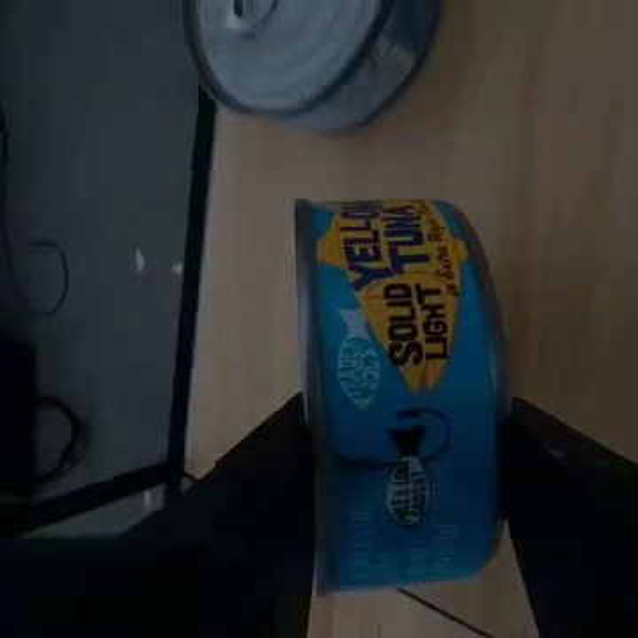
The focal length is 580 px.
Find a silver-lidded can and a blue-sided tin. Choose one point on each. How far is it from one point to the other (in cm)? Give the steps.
Silver-lidded can: at (307, 62), depth ~ 16.9 cm
Blue-sided tin: at (401, 321), depth ~ 8.9 cm
Gap in the image plane ~ 8.0 cm
Depth gap = 16.9 - 8.9 = 8.0 cm
Straight-line distance = sqrt(gap in the image plane**2 + depth gap**2) = sqrt(8.0**2 + 8.0**2) = 11.3 cm
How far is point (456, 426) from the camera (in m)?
0.087
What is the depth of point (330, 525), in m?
0.086
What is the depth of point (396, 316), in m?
0.089
